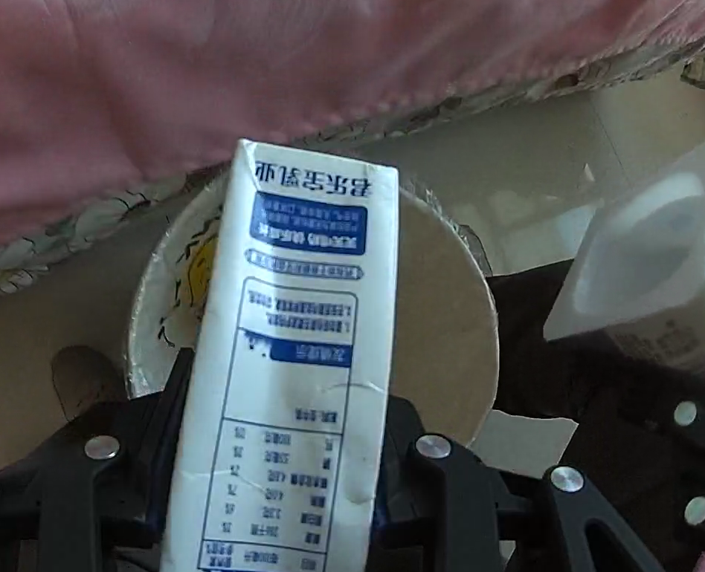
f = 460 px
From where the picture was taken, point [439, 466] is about 7.8 cm away.
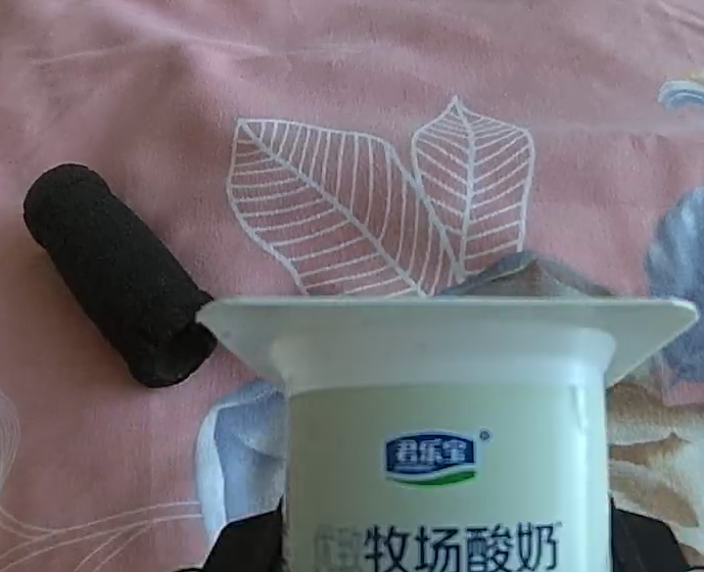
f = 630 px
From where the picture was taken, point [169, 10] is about 26.8 cm away.
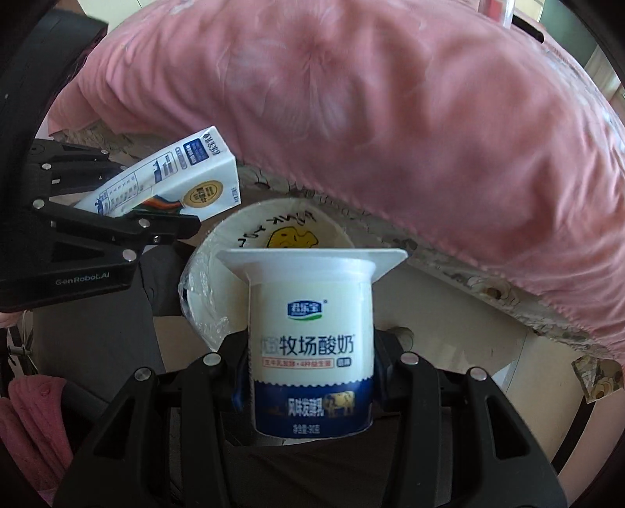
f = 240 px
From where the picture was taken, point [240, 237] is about 37.6 cm away.
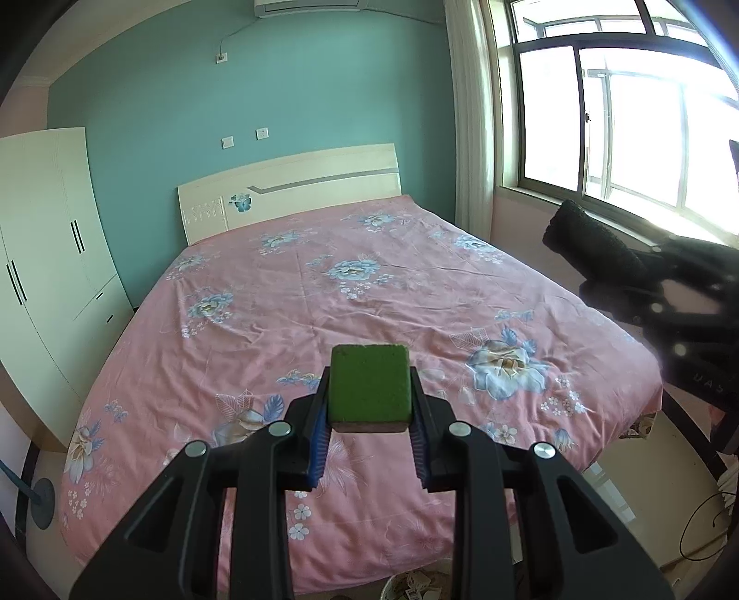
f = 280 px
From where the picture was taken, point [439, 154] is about 220.5 cm away.
